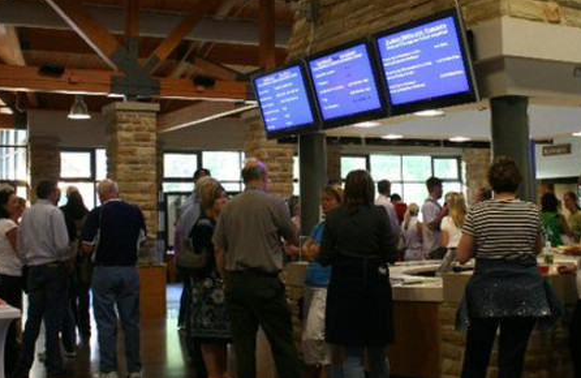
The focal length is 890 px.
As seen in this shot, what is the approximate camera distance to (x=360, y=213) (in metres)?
5.35

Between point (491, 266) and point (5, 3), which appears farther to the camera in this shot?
point (5, 3)

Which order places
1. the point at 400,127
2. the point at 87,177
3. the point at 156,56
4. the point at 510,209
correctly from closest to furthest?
the point at 510,209 < the point at 400,127 < the point at 156,56 < the point at 87,177

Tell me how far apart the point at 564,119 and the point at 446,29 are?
3.00m

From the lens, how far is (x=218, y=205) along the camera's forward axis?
6.82 meters

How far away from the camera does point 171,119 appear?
21.9 metres

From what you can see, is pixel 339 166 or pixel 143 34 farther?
pixel 339 166

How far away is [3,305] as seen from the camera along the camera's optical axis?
6.58m

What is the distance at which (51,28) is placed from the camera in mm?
16182

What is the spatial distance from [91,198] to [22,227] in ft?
49.1

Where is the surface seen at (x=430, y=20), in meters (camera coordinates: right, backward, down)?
(0.92, -5.78, -1.11)

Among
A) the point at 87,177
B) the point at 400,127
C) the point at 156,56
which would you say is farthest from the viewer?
the point at 87,177

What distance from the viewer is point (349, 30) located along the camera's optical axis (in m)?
7.16

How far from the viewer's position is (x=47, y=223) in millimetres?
7506

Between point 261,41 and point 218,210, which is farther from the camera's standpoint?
point 261,41

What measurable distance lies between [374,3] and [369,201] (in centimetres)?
212

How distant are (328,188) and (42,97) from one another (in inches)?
672

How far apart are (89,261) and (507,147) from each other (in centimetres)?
488

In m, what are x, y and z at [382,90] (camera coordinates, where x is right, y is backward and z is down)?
(0.67, -6.41, -0.72)

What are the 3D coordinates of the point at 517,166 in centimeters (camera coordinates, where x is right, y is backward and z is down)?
(137, -529, -14)

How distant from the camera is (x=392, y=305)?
5.86 meters

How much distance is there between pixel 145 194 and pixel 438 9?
320 inches

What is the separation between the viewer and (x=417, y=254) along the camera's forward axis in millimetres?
10909
